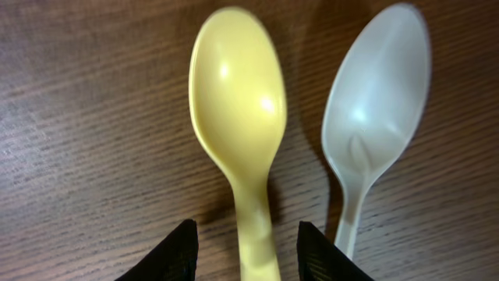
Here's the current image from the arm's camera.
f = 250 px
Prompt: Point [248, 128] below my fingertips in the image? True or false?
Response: false

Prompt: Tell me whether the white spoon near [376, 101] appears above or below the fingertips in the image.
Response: above

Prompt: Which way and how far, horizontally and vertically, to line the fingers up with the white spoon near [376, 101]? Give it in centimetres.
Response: right by 4.7cm / up by 4.6cm

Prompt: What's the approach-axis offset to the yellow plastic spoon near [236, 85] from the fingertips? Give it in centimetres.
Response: ~1.0cm

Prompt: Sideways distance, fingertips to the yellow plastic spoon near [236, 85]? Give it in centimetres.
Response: left by 0.3cm

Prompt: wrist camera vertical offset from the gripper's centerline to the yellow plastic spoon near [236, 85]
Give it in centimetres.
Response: up by 5.3cm

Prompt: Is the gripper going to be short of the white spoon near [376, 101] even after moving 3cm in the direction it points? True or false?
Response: false

